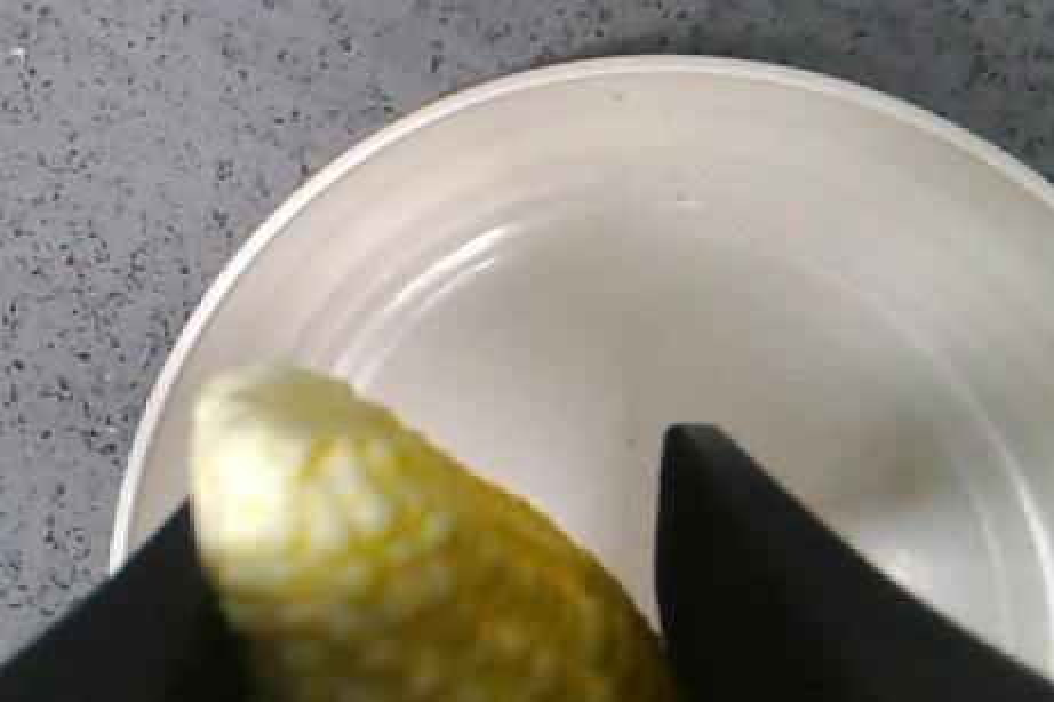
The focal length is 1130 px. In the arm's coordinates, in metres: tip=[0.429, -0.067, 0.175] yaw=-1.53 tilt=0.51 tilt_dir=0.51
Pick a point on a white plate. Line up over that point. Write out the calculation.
White plate: pixel (577, 257)
Spot straight below the gripper: (469, 511)
Gap right in the image ≈ -0.002 m
Gap up in the image ≈ 0.032 m
Image right, in the arm's axes = (cos(yaw), sin(yaw)) = (cos(-1.53), sin(-1.53)) = (0.041, -0.999)
Image up, in the arm's axes = (-sin(yaw), cos(yaw)) = (0.999, 0.041)
Move = gap right * image right + gap up * image up = -0.002 * (0.041, -0.999) + 0.032 * (0.999, 0.041) = (0.032, 0.003) m
New position = tip + move = (0.429, -0.067) + (0.032, 0.003) = (0.461, -0.064) m
Distance to move = sqrt(0.032^2 + 0.003^2) = 0.032 m
Already lined up (within 0.02 m)? 0.032 >= 0.02, so no
